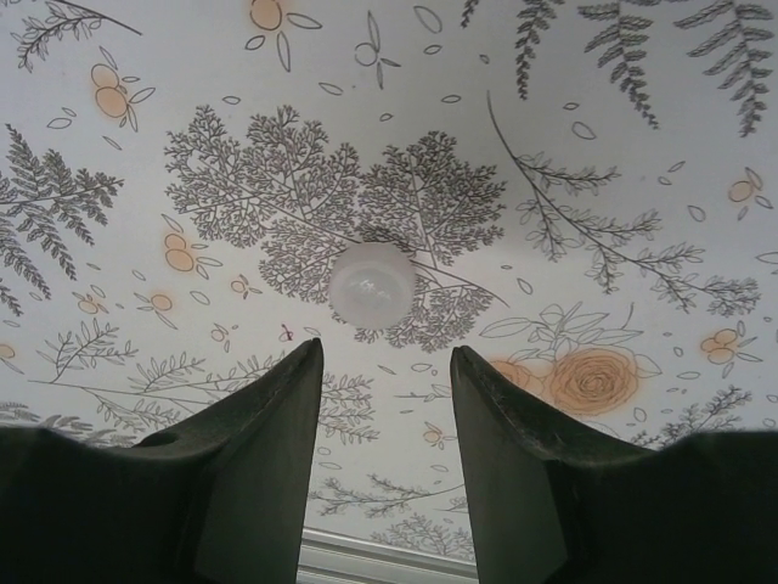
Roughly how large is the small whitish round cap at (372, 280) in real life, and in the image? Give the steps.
Actual size ≈ 3.3 cm
Edge pixels: (372, 242), (372, 330)
Size in pixels = 330 - 242 = 88 px
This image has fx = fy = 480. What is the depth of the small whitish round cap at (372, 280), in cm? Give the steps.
Depth = focal length × actual size / size in pixels = 480 × 3.3 / 88 = 18.0 cm
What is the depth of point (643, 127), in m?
0.151
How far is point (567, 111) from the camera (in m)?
0.150
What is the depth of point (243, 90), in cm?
15.3
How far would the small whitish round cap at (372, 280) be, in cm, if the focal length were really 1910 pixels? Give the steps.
Depth = focal length × actual size / size in pixels = 1910 × 3.3 / 88 = 71.6 cm
